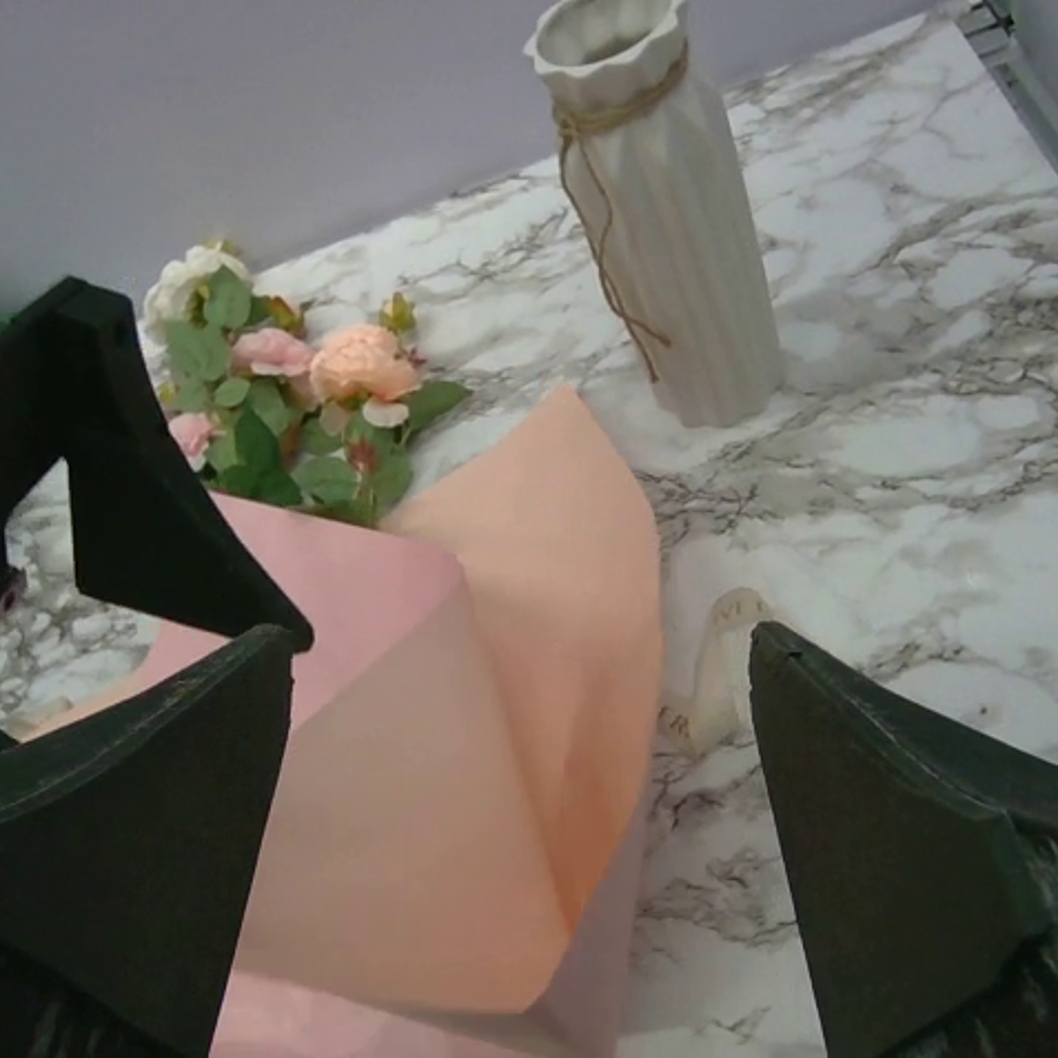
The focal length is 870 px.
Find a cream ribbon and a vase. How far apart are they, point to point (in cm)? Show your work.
Cream ribbon: at (702, 719), depth ≈ 44.5 cm
Vase: at (650, 176), depth ≈ 38.1 cm
Gap in the image plane ≈ 25.4 cm
Depth gap = 44.5 - 38.1 = 6.4 cm
Straight-line distance = √(gap in the image plane² + depth gap²) = √(25.4² + 6.4²) = 26.2 cm
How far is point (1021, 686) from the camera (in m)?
0.40
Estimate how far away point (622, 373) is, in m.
0.58
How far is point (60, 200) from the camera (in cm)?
72.5
